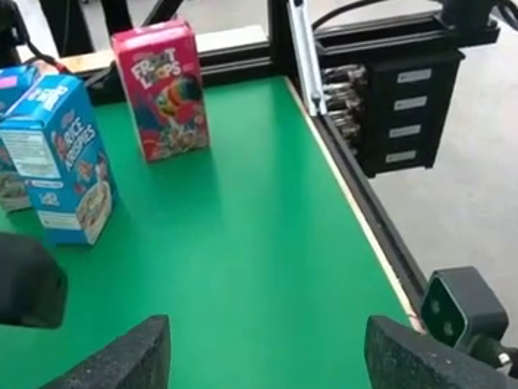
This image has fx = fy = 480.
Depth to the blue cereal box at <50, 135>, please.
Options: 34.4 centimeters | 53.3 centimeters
34.4 centimeters
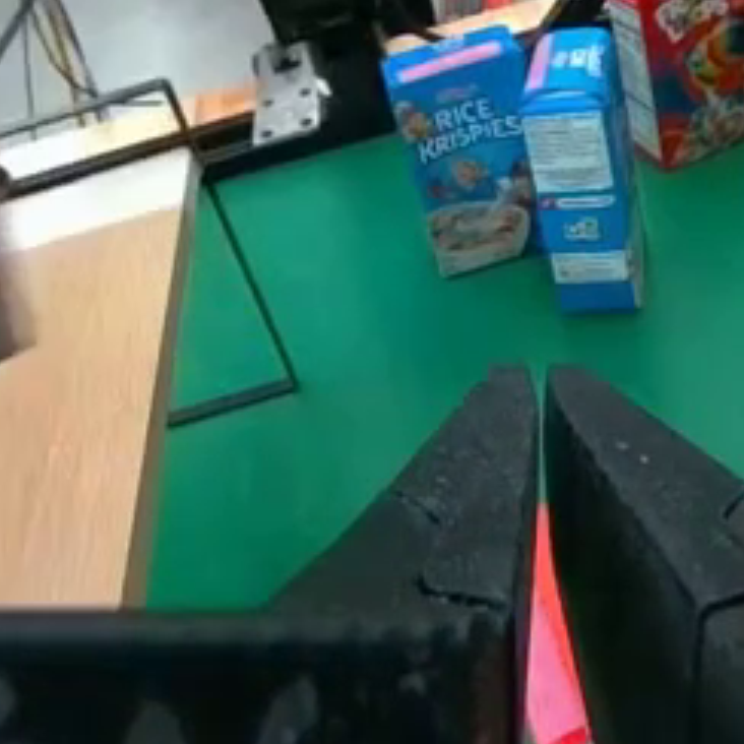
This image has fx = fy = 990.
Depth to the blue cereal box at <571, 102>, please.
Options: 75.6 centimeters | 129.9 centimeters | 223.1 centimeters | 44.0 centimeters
44.0 centimeters
